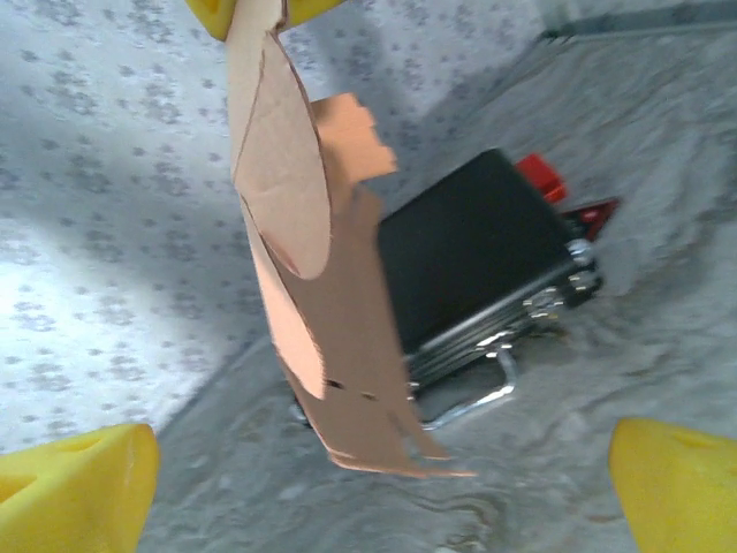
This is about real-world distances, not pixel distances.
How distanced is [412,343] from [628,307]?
17.6cm

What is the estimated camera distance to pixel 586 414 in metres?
0.330

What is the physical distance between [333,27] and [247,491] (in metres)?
0.573

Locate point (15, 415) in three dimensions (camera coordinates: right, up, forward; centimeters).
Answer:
(-45.6, -17.6, 56.9)

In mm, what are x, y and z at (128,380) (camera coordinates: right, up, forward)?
(-340, -143, 621)

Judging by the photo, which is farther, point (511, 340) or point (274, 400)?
point (274, 400)

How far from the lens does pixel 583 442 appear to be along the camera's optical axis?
320 millimetres

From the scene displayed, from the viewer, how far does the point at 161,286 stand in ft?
1.965

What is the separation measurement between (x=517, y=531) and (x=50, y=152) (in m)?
0.585

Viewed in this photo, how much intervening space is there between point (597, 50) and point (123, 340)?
747 millimetres

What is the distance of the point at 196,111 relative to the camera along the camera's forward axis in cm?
54.7

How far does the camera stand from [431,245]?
0.448 meters

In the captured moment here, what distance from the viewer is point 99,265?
1.821 feet

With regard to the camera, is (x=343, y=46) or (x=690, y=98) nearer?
(x=690, y=98)

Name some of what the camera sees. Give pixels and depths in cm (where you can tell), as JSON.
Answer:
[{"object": "chrome handle", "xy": [472, 403], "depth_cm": 38.1}, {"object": "paper box", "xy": [323, 312]}, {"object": "black case", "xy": [472, 259], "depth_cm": 40.3}]

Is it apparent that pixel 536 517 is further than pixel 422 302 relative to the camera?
No

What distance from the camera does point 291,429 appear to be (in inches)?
19.68

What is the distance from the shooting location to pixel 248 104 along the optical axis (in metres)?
0.086
